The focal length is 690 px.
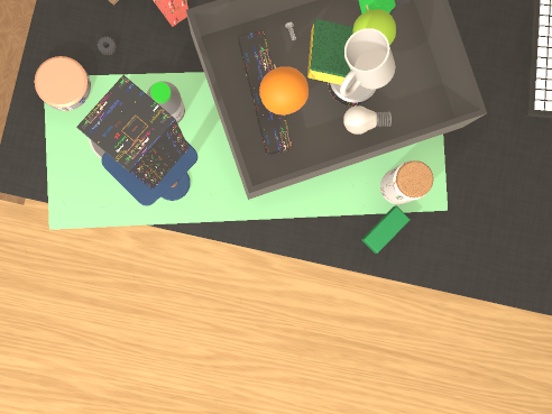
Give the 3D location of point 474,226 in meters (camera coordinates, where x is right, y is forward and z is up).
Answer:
(0.348, 1.196, -0.033)

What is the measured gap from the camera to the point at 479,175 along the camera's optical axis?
1.20 m

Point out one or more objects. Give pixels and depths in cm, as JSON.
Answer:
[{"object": "block", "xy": [386, 229], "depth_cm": 115.6}, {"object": "sponge", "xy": [329, 52], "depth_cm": 112.6}, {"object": "box", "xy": [255, 75], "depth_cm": 115.4}]

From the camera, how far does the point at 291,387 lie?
6.182 ft

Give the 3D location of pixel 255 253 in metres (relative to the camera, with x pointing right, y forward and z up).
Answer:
(-0.057, 1.905, -0.128)

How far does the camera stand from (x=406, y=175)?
3.494 feet

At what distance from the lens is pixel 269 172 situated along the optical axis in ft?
3.87

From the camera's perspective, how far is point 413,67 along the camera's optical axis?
1.21 meters

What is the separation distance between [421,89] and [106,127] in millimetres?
679

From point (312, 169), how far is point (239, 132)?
7.09 inches

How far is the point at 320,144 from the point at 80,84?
41.1cm

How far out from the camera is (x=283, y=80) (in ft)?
3.53

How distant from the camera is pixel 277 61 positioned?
1.19 metres

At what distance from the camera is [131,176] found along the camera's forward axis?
0.88 m
